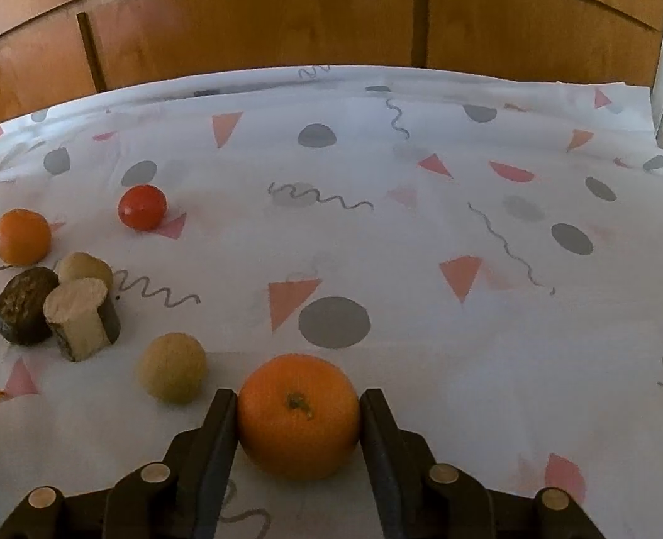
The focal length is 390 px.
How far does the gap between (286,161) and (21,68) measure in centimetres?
43.1

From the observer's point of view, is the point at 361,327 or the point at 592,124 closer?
the point at 361,327

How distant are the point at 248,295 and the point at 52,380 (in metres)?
0.101

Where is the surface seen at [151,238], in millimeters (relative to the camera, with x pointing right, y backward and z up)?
(-105, -210, 19)

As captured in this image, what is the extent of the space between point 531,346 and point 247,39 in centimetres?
40.8

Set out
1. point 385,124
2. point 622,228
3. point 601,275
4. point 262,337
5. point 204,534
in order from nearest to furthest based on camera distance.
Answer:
1. point 204,534
2. point 262,337
3. point 601,275
4. point 622,228
5. point 385,124

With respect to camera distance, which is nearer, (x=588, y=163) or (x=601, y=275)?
(x=601, y=275)

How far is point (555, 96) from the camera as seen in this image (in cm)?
35.9

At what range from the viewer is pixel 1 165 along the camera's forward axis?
0.327 meters

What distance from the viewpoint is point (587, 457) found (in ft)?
0.362

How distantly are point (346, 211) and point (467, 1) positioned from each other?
33.5 centimetres

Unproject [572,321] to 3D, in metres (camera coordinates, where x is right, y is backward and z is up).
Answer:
(0.119, -0.162, -0.023)

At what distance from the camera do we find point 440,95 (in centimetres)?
37.1

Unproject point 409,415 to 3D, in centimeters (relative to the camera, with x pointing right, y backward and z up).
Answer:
(2.9, -13.0, -5.2)

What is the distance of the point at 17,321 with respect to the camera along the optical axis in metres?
0.136

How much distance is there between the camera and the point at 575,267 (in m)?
0.191

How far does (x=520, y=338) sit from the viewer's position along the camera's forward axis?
0.510 feet

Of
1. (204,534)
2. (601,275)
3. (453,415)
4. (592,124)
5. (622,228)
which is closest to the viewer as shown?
(204,534)

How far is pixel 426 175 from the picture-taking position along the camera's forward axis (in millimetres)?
257

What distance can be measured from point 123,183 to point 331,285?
192mm

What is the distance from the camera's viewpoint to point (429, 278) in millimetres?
183

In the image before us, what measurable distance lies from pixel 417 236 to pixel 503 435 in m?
0.117
